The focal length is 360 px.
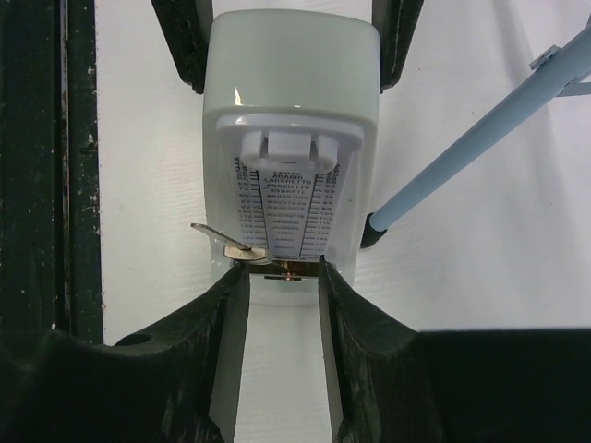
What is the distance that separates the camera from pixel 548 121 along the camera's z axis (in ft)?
0.92

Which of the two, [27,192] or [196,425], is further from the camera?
[27,192]

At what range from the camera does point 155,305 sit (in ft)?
0.86

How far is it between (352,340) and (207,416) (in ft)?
0.12

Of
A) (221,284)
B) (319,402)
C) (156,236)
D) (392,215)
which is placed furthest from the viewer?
(156,236)

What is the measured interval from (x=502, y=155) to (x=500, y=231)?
0.06 m

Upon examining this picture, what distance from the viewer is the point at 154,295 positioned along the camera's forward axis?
265 mm

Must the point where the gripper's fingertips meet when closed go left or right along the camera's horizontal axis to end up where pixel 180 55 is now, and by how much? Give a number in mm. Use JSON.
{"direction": "left", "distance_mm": 22}

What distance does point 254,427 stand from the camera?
24.7cm

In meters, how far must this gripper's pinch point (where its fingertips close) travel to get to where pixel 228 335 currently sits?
0.05

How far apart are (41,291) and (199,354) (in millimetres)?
262

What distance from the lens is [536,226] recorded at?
266 millimetres

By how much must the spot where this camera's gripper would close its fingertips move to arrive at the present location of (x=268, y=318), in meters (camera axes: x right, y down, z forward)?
(-0.015, 0.049, 0.111)

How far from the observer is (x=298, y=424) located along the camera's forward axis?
24.7 cm

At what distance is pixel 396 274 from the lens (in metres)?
0.26

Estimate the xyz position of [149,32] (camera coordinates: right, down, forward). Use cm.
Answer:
(-12.5, -16.1, 30.2)

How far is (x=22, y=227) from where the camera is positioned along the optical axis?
0.911ft

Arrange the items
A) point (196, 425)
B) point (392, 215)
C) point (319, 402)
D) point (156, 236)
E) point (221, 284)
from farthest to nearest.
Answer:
point (156, 236)
point (319, 402)
point (392, 215)
point (221, 284)
point (196, 425)

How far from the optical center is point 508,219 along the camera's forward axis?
0.27m

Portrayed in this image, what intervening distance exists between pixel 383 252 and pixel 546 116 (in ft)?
0.55

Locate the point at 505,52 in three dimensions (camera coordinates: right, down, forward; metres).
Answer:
(0.168, -0.139, 0.291)

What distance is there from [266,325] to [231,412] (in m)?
0.15

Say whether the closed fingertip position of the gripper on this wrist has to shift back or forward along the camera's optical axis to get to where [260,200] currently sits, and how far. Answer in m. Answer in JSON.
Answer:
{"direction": "back", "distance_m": 0.044}

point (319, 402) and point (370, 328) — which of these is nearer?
point (370, 328)

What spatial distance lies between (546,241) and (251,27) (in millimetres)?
274

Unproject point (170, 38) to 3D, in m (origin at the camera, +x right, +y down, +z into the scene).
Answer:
(-0.030, -0.043, 0.083)

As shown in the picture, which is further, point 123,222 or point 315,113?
point 123,222
